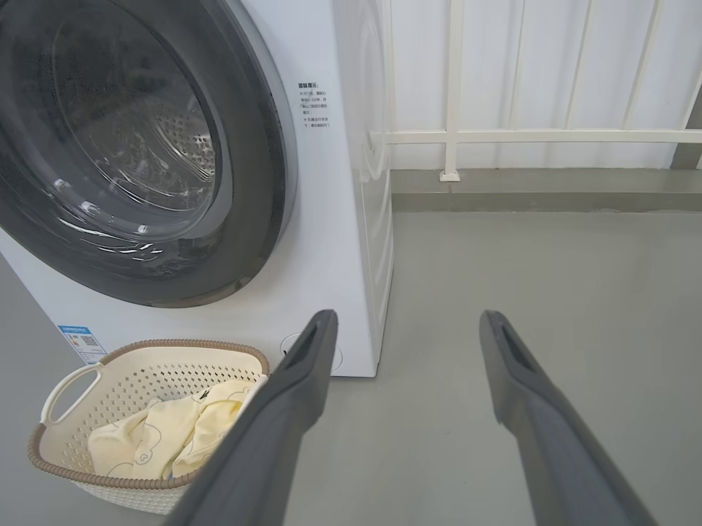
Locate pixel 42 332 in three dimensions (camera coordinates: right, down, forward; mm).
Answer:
(-711, 160, 897)

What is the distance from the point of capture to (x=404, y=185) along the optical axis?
1250 mm

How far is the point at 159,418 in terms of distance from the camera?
21.82 inches

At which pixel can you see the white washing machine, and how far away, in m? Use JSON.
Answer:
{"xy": [339, 218], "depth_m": 0.463}

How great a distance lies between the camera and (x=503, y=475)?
1.571 ft

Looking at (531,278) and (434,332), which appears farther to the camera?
(531,278)

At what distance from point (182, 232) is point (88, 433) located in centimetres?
32.2

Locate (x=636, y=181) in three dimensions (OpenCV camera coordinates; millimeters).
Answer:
(961, -277, 1102)

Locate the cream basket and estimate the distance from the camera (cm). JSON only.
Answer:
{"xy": [112, 358], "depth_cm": 59.6}

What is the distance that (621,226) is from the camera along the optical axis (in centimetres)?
99.6

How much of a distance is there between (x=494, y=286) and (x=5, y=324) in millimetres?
1193

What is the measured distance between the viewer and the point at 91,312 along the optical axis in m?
0.65

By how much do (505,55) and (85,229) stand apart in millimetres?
1158

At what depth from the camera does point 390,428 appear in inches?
22.31

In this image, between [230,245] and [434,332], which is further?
[434,332]

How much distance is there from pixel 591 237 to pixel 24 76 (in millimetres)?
1216

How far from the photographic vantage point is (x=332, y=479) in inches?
20.24

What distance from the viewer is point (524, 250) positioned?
0.95m

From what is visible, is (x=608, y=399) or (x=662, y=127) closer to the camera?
(x=608, y=399)

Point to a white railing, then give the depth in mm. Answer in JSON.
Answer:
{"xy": [587, 136], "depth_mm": 1073}
